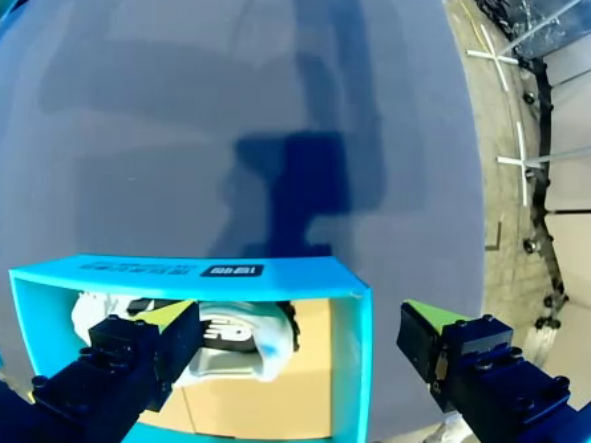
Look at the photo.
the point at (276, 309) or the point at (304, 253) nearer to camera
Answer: point at (276, 309)
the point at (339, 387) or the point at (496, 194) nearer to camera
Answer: point at (339, 387)
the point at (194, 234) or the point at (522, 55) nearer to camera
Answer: point at (194, 234)
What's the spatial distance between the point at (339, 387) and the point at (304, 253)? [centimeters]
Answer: 17.3
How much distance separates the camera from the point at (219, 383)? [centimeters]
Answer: 33.2
